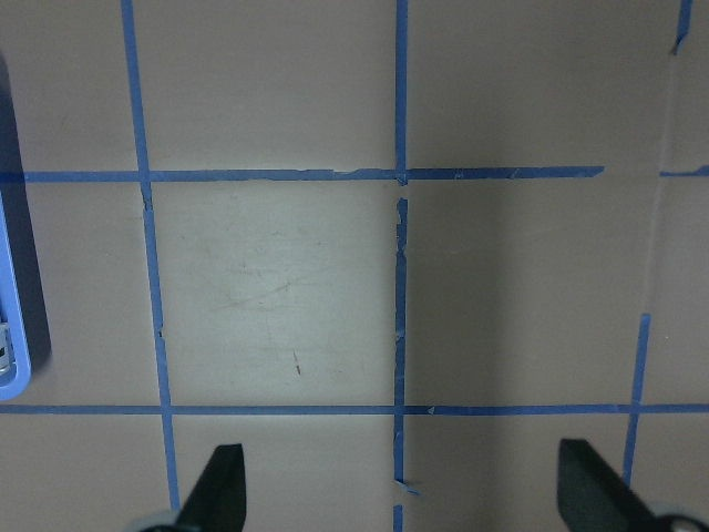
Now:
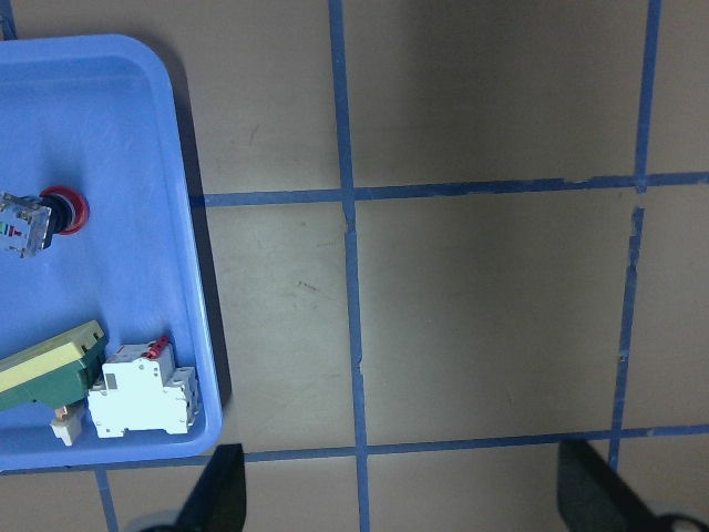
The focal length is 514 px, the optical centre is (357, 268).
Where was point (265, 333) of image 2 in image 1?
[77, 295]
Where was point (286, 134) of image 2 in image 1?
[89, 122]
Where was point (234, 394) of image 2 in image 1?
[51, 350]
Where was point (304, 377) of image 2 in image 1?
[112, 338]
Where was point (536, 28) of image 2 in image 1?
[298, 39]
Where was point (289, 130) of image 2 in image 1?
[92, 118]
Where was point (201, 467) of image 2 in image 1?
[24, 416]
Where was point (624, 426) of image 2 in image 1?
[406, 402]
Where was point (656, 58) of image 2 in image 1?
[405, 67]
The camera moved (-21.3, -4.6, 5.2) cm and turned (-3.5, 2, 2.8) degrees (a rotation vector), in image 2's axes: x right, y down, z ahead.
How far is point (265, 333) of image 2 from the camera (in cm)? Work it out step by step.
In image 1: (77, 295)
Lens distortion: small
Corrected for the turn = (77, 295) rotated by (3.5, -2, -2.8) degrees = (55, 278)
Shift in x = 55 - 265 = -210 px
Pixels from centre = 55 - 357 = -302 px
Depth = (focal length * move right - pixels from centre * move ahead) / shift = (514 * (-21.3) - (-302) * 5.2) / (-210) = (-10948.2 - (-1570.4)) / (-210) = -9377.8 / (-210) = 44.7 cm
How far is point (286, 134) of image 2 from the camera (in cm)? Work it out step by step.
In image 1: (89, 122)
Lens distortion: small
Corrected for the turn = (89, 122) rotated by (3.5, -2, -2.8) degrees = (52, 99)
Shift in x = 52 - 286 = -234 px
Pixels from centre = 52 - 357 = -305 px
Depth = (focal length * move right - pixels from centre * move ahead) / shift = (514 * (-21.3) - (-305) * 5.2) / (-234) = (-10948.2 - (-1586)) / (-234) = -9362.2 / (-234) = 40.0 cm
